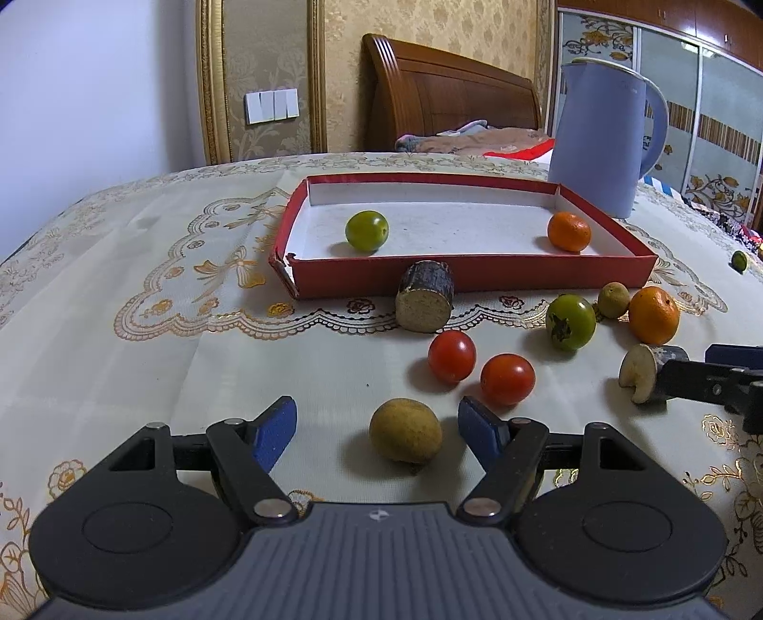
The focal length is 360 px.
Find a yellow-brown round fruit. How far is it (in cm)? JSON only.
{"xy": [406, 437], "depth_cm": 13.3}
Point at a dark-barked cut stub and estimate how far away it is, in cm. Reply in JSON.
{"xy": [425, 303], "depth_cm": 20.4}
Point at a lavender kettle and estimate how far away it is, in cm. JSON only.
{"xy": [601, 143], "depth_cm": 38.8}
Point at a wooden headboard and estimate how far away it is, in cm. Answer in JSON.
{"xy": [448, 100], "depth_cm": 136.7}
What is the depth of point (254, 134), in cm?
86.0
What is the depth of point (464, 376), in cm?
17.8
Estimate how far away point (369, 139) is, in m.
1.229
